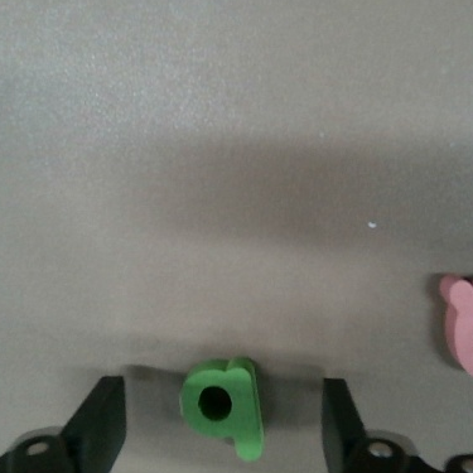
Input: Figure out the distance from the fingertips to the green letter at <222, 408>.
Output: 0.7 cm
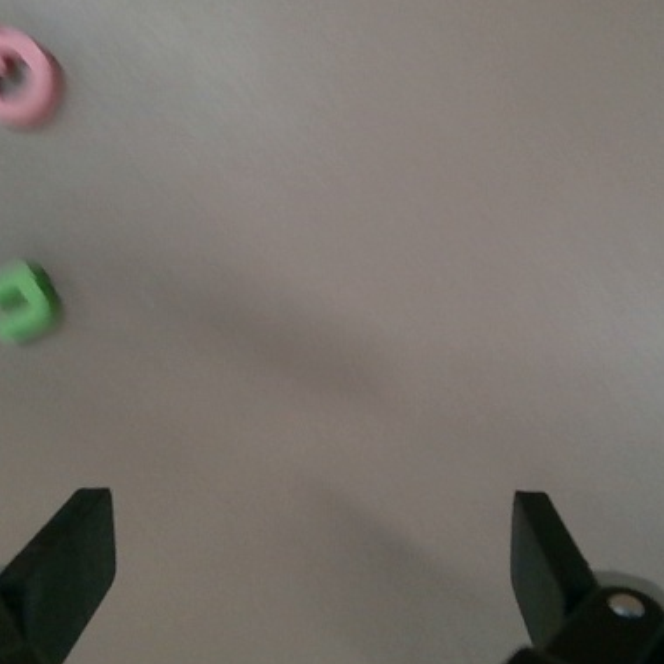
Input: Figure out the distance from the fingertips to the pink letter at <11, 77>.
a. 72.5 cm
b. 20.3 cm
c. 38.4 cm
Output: b
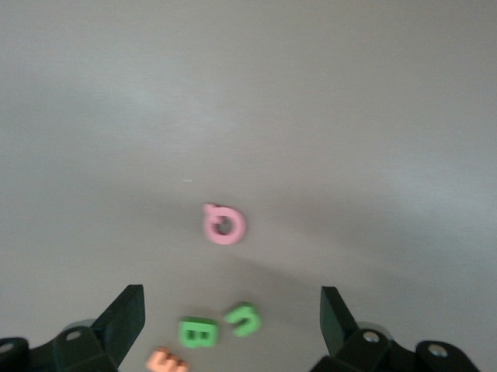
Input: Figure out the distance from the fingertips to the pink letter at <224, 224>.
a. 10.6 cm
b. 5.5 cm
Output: a
